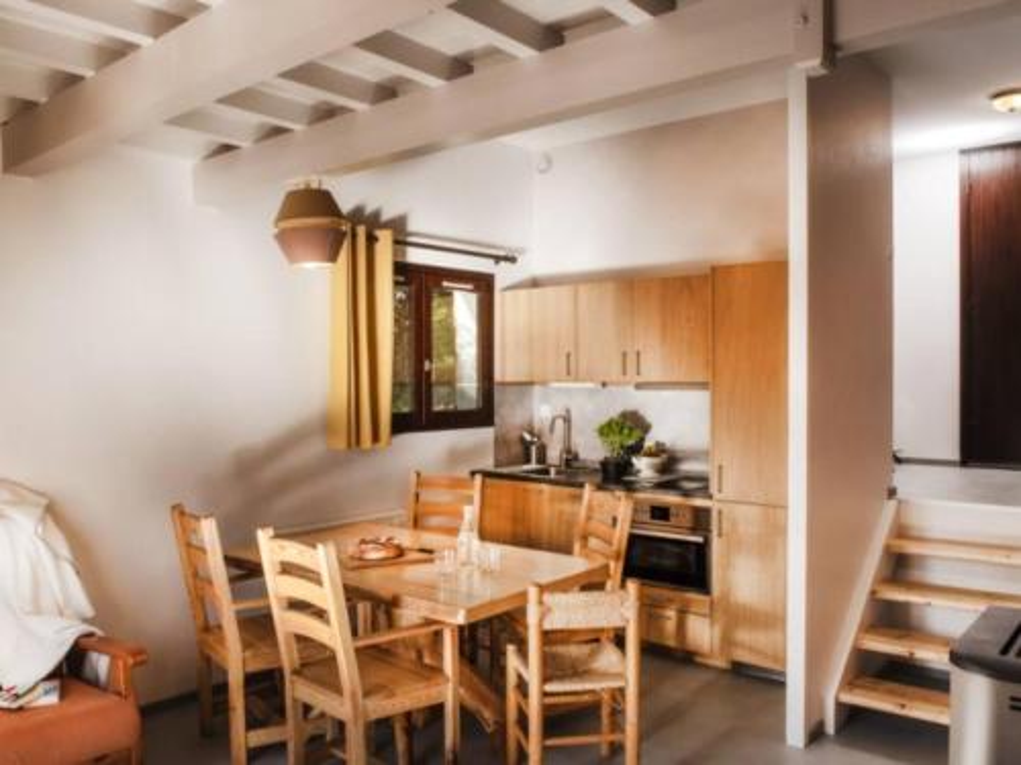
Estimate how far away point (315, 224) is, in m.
3.375
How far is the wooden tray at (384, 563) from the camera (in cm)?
364.5
